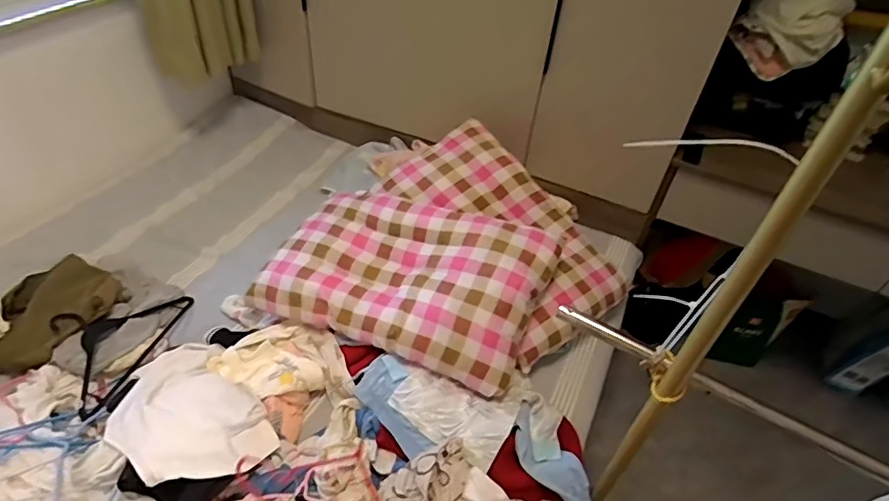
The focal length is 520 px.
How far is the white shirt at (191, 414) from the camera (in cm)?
94.2
